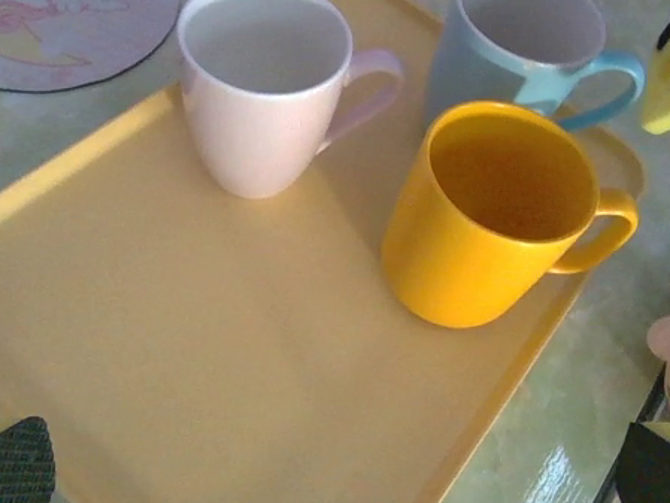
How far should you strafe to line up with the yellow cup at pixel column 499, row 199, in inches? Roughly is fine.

The sideways correction needed to align the end effector with the yellow cup at pixel column 499, row 199 is 3 inches to the right.

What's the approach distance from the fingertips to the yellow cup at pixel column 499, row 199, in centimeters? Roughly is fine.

Looking down the gripper's axis, the fingertips are behind the yellow cup at pixel column 499, row 199 by 22 centimeters.

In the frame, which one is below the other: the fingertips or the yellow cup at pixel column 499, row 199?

The fingertips appear below the yellow cup at pixel column 499, row 199 in the frame.

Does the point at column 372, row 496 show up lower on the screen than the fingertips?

Yes.

